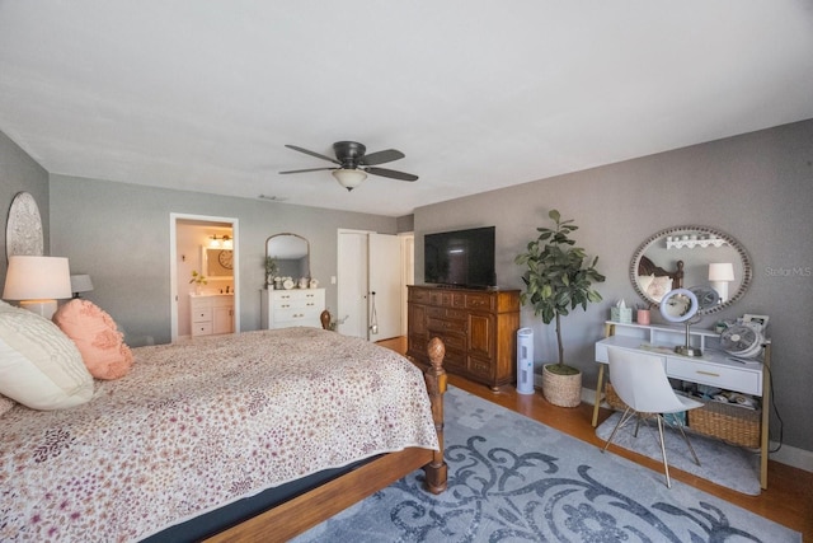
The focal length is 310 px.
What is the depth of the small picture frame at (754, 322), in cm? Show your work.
Endpoints: (743, 314), (767, 325)
Real span ≈ 19.1 cm
Span in pixels = √((767 - 743)² + (325 - 314)²) = 26 px
Distance = focal length × real span / span in pixels = 310 × 19.1 / 26 = 227.7 cm
